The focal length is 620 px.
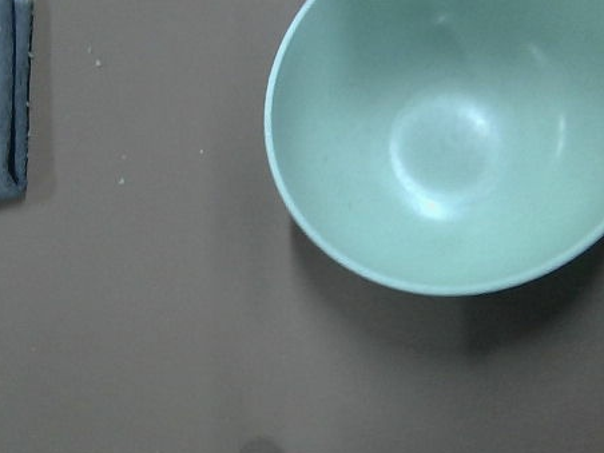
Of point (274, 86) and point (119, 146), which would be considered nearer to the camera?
point (274, 86)

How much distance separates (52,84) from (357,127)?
0.588ft

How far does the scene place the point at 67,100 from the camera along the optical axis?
334mm

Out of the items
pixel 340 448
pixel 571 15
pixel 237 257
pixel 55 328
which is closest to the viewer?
pixel 571 15

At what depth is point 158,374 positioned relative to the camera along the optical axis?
11.73 inches

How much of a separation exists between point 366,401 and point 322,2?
166mm

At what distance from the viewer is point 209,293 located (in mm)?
296

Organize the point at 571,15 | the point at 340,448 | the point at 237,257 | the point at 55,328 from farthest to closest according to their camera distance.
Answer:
1. the point at 55,328
2. the point at 237,257
3. the point at 340,448
4. the point at 571,15

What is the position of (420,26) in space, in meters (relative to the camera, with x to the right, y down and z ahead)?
(0.049, -0.084, 0.264)

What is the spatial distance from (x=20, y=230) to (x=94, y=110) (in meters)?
0.078

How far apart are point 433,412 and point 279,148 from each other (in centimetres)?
12.7

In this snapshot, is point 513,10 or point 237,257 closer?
point 513,10

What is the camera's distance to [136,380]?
0.301 metres

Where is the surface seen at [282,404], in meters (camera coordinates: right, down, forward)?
(-0.009, 0.081, 0.279)

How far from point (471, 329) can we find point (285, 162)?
0.344ft

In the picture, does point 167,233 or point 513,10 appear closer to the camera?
point 513,10

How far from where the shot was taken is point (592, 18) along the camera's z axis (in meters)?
0.224

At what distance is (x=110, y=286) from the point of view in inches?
12.27

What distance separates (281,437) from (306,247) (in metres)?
0.087

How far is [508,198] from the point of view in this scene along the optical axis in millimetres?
258

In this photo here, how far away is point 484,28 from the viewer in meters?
0.259

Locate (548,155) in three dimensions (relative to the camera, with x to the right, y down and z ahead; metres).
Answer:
(0.098, -0.028, 0.254)

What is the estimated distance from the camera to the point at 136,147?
0.318 meters
